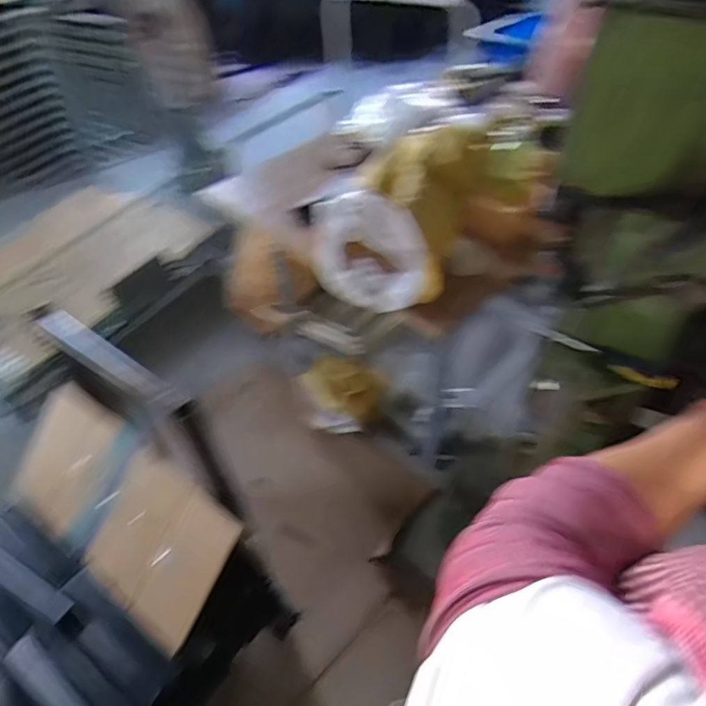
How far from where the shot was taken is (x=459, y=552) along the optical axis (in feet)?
1.019

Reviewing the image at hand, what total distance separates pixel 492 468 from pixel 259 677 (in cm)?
90.5

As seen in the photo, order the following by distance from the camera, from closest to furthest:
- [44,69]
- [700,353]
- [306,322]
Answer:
1. [700,353]
2. [306,322]
3. [44,69]

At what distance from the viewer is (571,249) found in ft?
1.566

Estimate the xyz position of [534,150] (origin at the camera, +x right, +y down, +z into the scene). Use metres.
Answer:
(0.385, -0.432, 1.111)

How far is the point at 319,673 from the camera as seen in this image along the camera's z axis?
1.249 metres

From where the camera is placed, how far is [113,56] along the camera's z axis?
208.7 centimetres

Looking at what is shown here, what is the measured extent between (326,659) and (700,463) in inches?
46.76

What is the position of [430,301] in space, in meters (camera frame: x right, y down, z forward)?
(0.143, -0.094, 0.950)

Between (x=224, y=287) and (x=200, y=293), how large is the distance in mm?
92

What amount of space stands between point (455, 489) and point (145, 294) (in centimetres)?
137.4

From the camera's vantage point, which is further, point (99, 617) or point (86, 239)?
point (86, 239)

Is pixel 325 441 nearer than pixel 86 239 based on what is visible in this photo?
Yes

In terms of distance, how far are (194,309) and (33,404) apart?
0.652 meters

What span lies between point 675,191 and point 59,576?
4.127ft

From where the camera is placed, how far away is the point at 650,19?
30.4 cm

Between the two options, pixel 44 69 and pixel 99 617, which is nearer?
pixel 99 617

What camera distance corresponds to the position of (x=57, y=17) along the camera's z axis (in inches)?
76.91

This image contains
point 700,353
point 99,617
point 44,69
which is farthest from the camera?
point 44,69

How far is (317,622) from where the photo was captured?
4.344ft

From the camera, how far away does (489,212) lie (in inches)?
41.68

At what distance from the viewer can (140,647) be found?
0.967 meters

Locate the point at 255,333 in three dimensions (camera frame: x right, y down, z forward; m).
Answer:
(-0.386, -0.075, 1.994)
